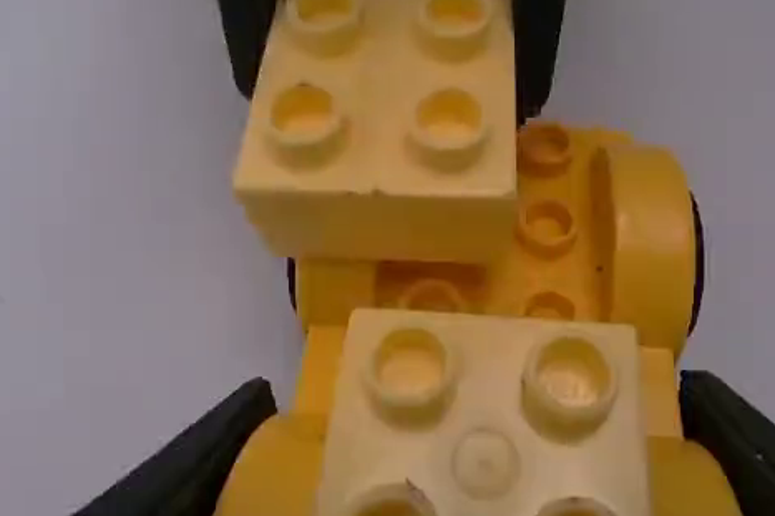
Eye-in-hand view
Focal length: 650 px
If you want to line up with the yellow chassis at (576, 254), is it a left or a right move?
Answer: Right
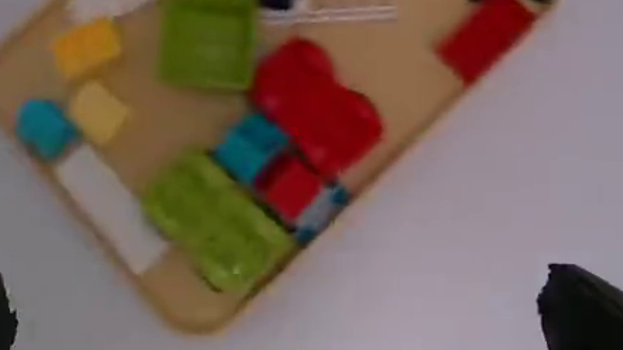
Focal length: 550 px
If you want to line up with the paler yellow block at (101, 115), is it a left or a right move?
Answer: Left
